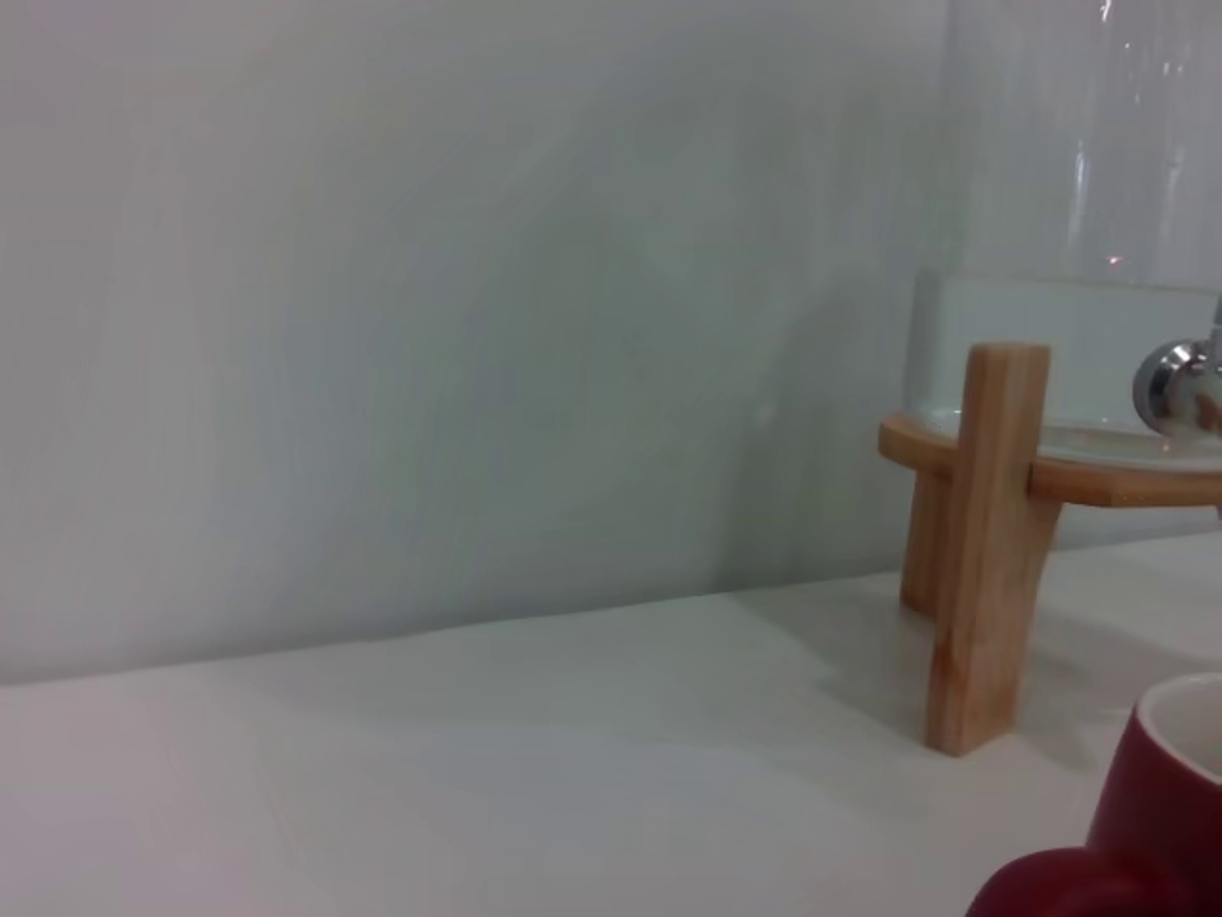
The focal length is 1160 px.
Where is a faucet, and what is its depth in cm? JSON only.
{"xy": [1177, 383], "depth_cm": 37.7}
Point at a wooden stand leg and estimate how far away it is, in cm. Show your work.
Position in the image: (999, 530)
Edge pixels: (975, 747), (1023, 345)
Apparent size = √((1023 − 975)² + (747 − 345)²) = 405 px
Actual size ≈ 14.0 cm
Depth = focal length × actual size ÷ apparent size = 1160 × 14.0 ÷ 405 = 40.1 cm
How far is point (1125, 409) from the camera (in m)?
0.398
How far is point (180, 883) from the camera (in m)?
0.303
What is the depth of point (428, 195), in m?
0.459
